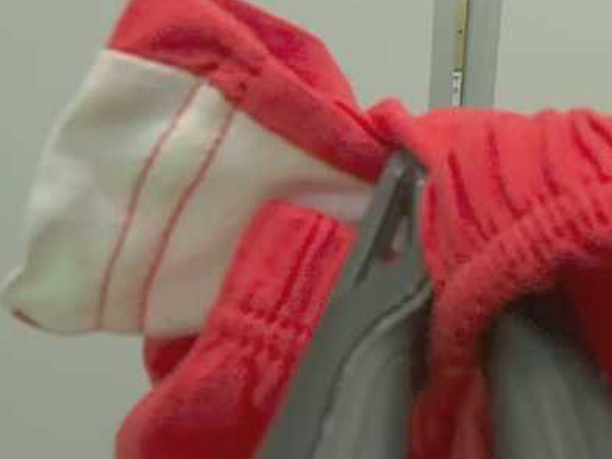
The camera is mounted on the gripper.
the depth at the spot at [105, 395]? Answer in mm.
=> 805
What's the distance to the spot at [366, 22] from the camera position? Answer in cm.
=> 76.8
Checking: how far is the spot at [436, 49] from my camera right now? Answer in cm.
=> 80.3
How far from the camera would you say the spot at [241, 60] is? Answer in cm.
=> 9.9
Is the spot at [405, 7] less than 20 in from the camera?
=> No.
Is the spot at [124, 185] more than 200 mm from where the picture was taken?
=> No.
